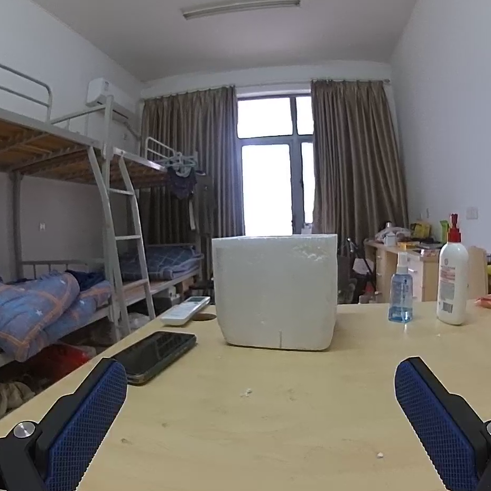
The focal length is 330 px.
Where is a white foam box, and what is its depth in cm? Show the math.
Pixel: (276, 287)
Edge pixels: (215, 292), (336, 292)
Span in the image = 336 - 215 = 121 px
Real span ≈ 17.7 cm
Depth = focal length × real span / span in the image = 330 × 17.7 / 121 = 48.3 cm
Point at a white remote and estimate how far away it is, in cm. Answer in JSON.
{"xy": [182, 313], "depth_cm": 61.3}
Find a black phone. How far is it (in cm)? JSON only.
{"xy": [150, 355], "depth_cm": 40.8}
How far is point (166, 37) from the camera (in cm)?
293.0
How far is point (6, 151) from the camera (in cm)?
149.7
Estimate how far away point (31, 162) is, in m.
1.807
